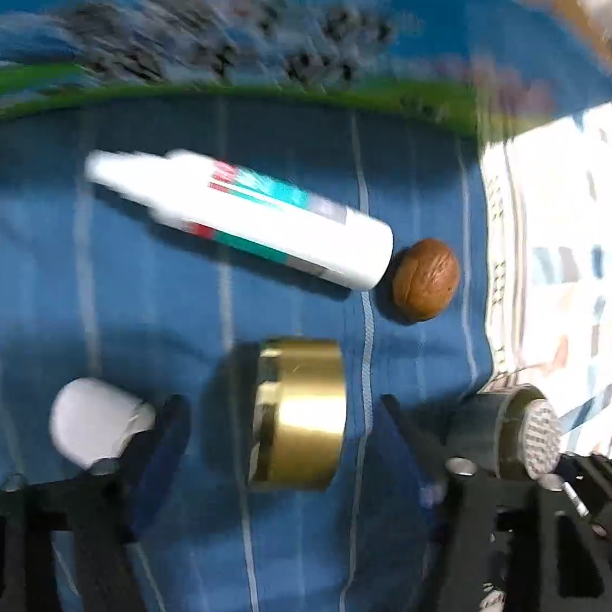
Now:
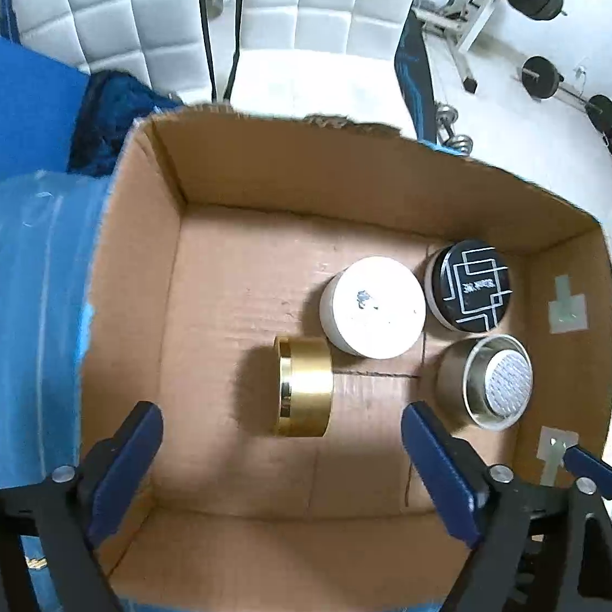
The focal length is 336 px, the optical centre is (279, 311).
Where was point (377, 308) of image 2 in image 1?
out of view
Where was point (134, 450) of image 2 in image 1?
on the gripper
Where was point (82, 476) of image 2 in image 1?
on the gripper
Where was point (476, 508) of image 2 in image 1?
on the gripper
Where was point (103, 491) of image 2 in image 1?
on the gripper
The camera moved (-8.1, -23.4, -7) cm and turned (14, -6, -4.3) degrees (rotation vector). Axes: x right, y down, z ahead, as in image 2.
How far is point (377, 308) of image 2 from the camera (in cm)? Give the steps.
Match in image 1: out of view, so can't triangulate
Depth by eye: about 20.5 cm
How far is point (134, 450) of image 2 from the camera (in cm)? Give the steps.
Match in image 1: it moves with the camera, so can't triangulate
Depth by eye: about 8.5 cm
